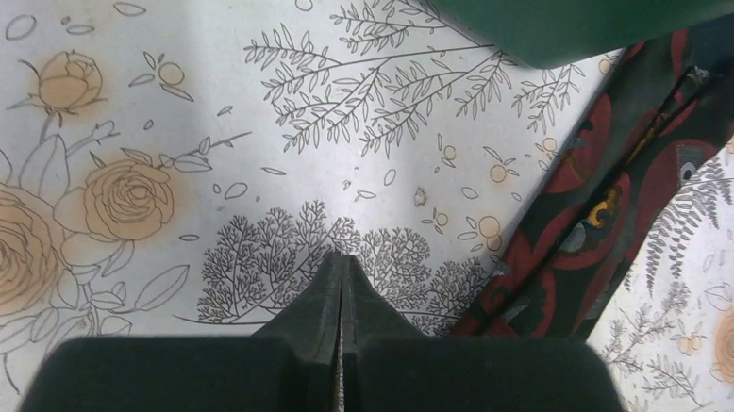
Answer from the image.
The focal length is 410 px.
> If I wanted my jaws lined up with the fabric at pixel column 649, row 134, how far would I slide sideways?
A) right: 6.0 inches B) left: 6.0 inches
A)
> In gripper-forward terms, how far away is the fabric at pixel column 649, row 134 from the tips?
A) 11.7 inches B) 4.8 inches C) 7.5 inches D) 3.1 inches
D)
